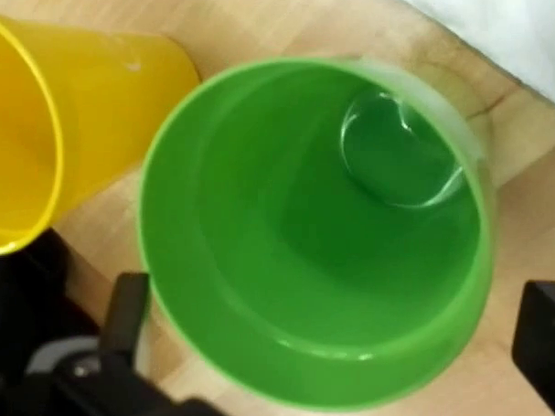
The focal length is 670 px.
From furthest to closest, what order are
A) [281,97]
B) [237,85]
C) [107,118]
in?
1. [107,118]
2. [281,97]
3. [237,85]

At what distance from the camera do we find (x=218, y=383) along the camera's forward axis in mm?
375

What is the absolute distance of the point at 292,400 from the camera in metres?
0.173

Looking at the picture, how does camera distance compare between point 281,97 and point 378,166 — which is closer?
point 281,97

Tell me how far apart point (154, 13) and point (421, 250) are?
6.76 inches

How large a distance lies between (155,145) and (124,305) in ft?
0.183

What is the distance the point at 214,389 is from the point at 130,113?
0.610 ft

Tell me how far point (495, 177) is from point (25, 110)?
0.204 m

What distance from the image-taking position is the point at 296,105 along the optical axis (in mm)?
234

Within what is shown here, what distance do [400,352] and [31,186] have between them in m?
0.179

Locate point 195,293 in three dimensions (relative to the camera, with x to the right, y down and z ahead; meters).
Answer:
(-0.024, 0.024, 0.190)

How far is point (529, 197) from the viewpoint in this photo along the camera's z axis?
0.285m

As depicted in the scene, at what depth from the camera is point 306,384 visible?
179mm

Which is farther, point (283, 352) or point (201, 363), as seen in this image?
point (201, 363)

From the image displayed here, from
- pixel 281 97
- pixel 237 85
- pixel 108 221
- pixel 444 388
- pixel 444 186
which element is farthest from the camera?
pixel 108 221

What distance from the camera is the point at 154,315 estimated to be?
1.246 ft

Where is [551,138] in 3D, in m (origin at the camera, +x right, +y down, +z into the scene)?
(0.107, -0.027, 0.276)

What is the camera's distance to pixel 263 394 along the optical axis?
175 mm

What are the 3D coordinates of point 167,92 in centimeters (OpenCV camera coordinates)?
(-4.7, -5.0, 28.7)

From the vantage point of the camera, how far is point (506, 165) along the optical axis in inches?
11.21

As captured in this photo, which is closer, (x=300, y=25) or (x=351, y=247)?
(x=351, y=247)

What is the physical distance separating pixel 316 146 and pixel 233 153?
0.076 meters

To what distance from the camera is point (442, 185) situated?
290 millimetres
